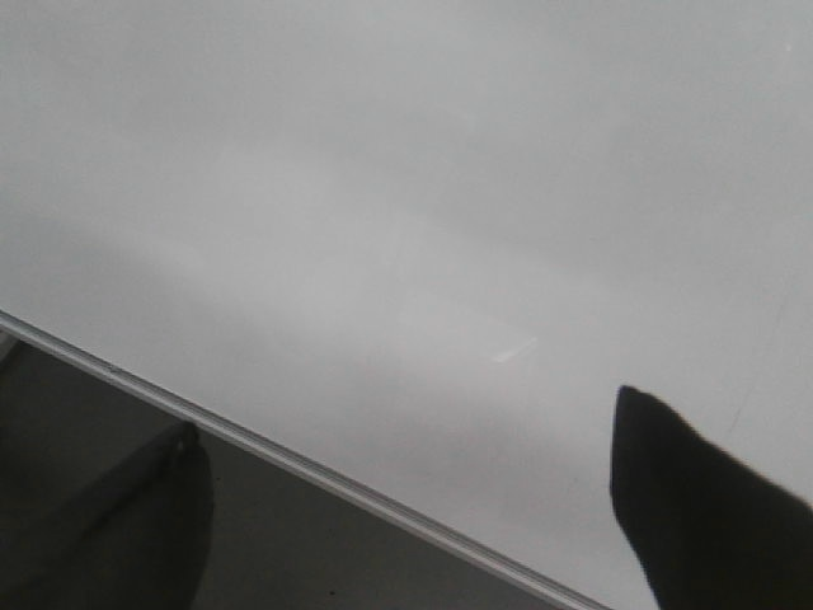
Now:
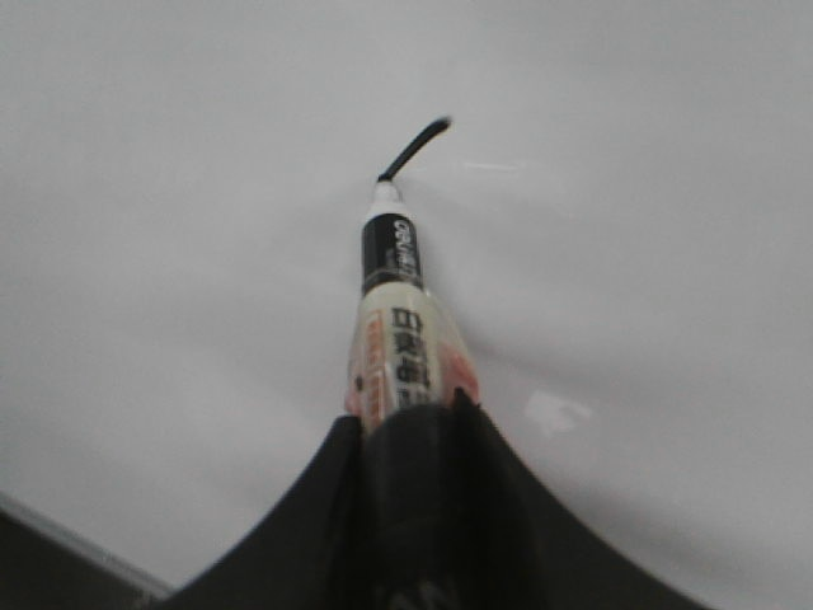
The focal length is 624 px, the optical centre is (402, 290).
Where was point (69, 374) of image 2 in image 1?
[111, 176]
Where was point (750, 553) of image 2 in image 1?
[648, 263]
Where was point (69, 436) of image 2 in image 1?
[101, 241]
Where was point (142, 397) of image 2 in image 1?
[179, 191]
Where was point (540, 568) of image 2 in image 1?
on the gripper
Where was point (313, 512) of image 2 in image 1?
on the gripper
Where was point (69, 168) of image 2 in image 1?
out of view
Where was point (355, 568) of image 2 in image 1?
on the gripper
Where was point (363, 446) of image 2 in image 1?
on the gripper
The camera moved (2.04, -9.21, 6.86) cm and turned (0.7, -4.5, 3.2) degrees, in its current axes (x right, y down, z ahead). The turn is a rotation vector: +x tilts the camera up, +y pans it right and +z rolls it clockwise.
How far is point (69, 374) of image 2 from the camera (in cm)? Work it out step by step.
In image 1: (111, 176)
Lens distortion: small
With the camera's turn undone = (111, 176) rotated by (-0.7, 4.5, -3.2) degrees = (164, 202)
Shift in y = 202 − 374 = -172 px
Pixels from centre = 202 − 290 = -88 px
Depth = (focal length × move down − pixels from centre × move ahead) / shift = (624 × (-9.21) − (-88) × 6.86) / (-172) = (-5747.04 − (-603.68)) / (-172) = -5143.36 / (-172) = 29.9 cm
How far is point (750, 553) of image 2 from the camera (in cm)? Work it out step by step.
In image 1: (648, 263)
Lens distortion: small
With the camera's turn undone = (648, 263) rotated by (-0.7, 4.5, -3.2) degrees = (705, 254)
Shift in y = 254 − 553 = -299 px
Pixels from centre = 254 − 290 = -36 px
Depth = (focal length × move down − pixels from centre × move ahead) / shift = (624 × (-9.21) − (-36) × 6.86) / (-299) = (-5747.04 − (-246.96)) / (-299) = -5500.08 / (-299) = 18.4 cm
